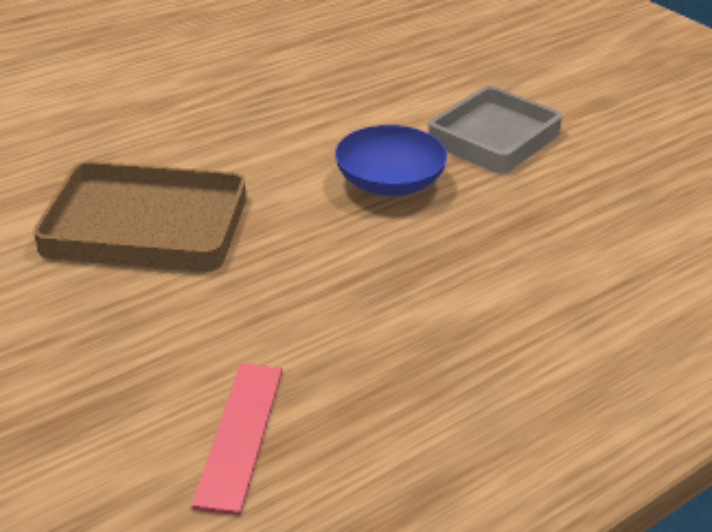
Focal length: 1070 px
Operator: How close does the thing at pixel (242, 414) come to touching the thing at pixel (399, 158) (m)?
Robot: approx. 0.188 meters
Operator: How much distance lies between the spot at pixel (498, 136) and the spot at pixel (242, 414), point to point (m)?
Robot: approx. 0.374 meters
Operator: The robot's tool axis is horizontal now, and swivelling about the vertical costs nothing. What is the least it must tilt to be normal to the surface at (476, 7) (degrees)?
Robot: approx. 90 degrees
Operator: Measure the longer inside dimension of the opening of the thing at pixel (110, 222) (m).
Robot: approx. 0.130 meters
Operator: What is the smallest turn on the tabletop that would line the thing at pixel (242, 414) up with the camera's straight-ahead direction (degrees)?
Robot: approx. 8 degrees
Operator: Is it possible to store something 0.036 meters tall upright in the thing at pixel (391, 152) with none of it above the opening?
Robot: nope
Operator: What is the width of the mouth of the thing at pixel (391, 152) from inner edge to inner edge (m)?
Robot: approx. 0.085 meters
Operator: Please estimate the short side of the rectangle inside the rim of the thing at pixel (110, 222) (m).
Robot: approx. 0.097 meters
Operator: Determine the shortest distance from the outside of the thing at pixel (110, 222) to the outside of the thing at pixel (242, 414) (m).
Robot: approx. 0.101 meters
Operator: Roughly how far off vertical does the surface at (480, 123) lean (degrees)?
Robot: approx. 89 degrees
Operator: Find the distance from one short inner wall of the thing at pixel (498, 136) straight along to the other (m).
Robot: approx. 0.083 meters
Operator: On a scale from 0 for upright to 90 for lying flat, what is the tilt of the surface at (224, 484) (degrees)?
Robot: approx. 90 degrees
